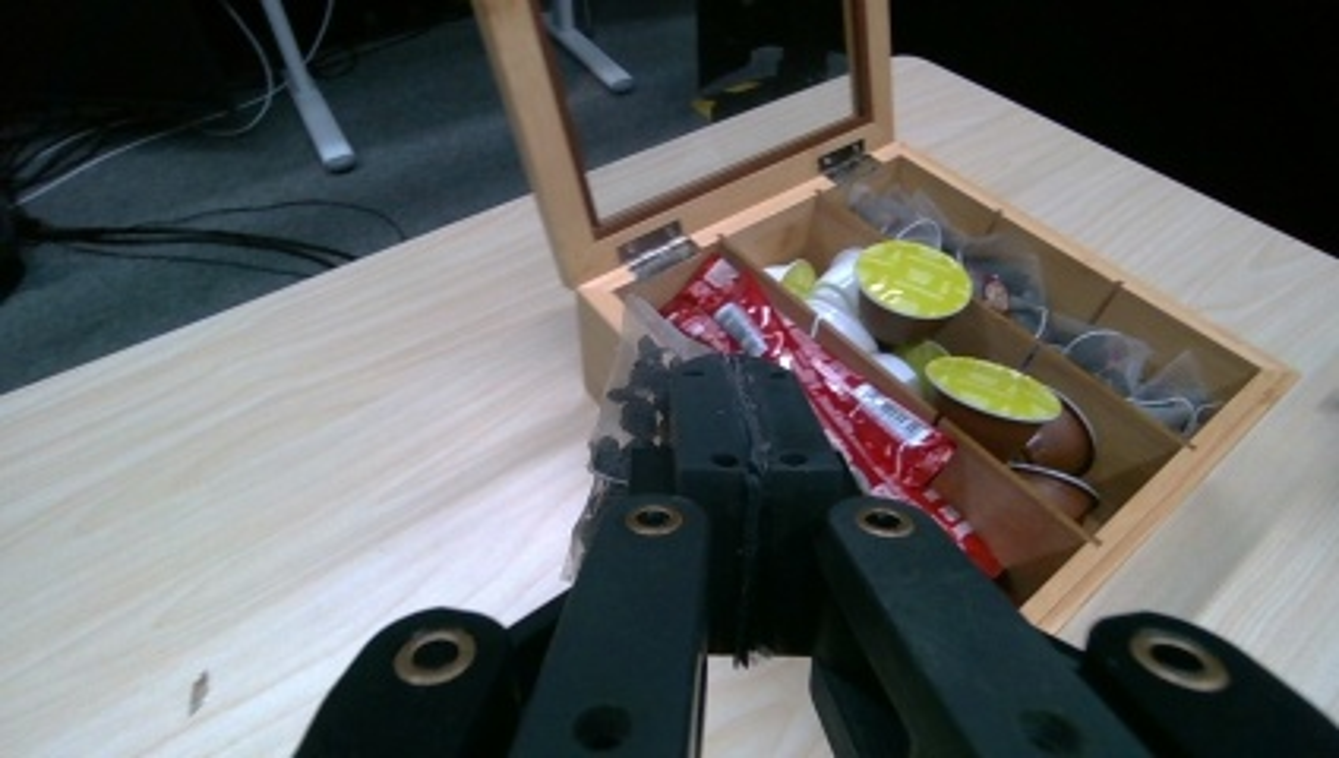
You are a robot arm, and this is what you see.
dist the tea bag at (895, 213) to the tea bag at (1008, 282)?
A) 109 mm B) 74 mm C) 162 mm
B
